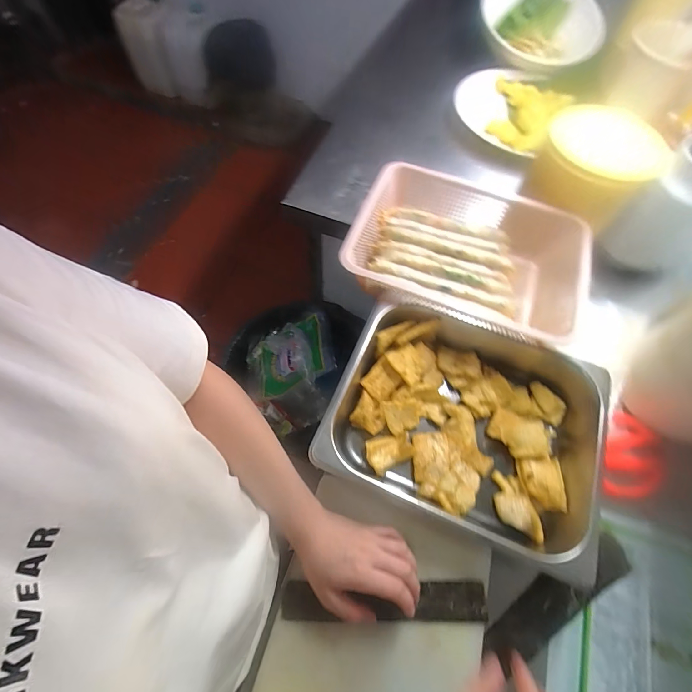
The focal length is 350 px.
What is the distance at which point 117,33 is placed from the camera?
1.55m

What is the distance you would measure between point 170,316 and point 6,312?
0.510ft

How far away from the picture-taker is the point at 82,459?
0.17 meters

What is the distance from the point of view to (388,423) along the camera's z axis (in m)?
0.46

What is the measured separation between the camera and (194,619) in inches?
8.93

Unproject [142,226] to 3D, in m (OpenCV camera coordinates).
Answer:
(-1.016, -0.597, 1.730)

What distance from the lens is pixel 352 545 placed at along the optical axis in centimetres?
35.8

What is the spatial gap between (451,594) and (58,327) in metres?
0.44

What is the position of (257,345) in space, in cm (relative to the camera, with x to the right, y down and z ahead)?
(-25.9, -0.1, 100.9)

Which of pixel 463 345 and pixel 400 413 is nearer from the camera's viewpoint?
pixel 400 413

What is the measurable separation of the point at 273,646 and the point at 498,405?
381 millimetres

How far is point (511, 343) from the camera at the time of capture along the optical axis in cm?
47.7

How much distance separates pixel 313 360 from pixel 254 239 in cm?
114.2

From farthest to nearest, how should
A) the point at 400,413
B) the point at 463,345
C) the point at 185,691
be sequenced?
1. the point at 463,345
2. the point at 400,413
3. the point at 185,691

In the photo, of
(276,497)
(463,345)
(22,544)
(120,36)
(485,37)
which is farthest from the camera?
(120,36)

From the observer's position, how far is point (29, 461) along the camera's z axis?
0.15 m

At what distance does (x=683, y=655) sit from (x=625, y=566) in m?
0.09

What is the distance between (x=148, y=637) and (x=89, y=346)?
165mm

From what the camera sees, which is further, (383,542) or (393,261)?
(393,261)

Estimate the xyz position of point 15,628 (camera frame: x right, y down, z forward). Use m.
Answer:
(-0.131, 0.112, 0.138)

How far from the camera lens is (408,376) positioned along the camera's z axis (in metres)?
0.47

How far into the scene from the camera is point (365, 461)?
0.45 m

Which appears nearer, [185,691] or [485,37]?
[185,691]
